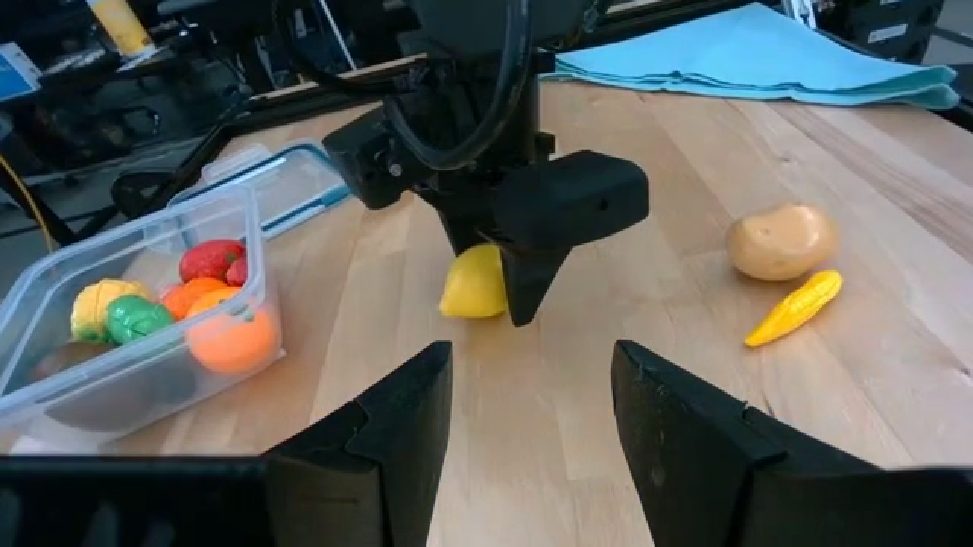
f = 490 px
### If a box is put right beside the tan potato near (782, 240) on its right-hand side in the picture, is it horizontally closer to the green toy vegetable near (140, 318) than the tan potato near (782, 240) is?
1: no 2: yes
1

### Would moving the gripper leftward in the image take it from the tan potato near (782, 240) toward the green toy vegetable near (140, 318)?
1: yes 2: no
1

